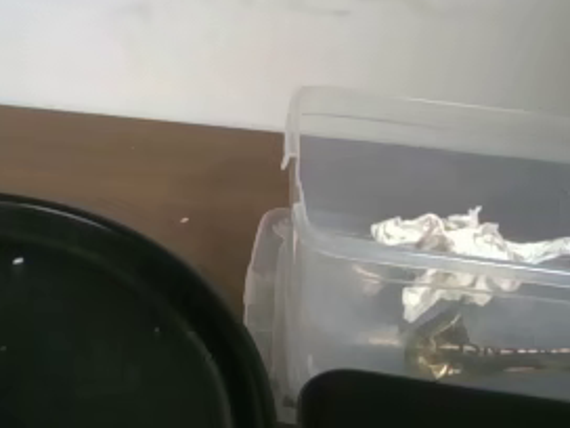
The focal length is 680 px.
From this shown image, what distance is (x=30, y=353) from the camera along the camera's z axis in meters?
0.338

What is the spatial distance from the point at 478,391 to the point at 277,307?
0.121m

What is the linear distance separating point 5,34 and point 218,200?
0.830ft

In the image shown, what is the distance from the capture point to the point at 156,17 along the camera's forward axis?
57.6 centimetres

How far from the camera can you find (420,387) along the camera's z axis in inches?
11.98

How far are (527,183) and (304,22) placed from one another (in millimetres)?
239

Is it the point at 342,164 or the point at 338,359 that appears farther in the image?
the point at 342,164

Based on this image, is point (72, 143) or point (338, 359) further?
point (72, 143)

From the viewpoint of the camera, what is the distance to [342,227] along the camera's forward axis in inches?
18.49

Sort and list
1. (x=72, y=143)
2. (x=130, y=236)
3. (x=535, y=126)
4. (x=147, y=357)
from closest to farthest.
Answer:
1. (x=147, y=357)
2. (x=130, y=236)
3. (x=535, y=126)
4. (x=72, y=143)

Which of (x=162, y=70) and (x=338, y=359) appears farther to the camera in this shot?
(x=162, y=70)

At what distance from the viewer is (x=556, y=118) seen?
0.438 m

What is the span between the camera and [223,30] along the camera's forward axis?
0.585 m

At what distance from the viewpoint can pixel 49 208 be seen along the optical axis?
1.353 feet

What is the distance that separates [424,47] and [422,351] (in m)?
0.360

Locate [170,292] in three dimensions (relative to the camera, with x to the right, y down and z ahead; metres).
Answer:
(-0.064, 0.044, 0.378)

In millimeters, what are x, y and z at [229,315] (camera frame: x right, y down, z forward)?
(-30, 53, 356)

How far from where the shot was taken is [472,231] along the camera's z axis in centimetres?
42.4

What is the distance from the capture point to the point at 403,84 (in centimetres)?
61.9

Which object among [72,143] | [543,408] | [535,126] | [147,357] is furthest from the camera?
[72,143]

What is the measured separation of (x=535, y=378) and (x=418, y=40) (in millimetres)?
357

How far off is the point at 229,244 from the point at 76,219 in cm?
10.6

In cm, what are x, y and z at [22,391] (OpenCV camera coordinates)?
(-12.6, 8.5, 31.6)
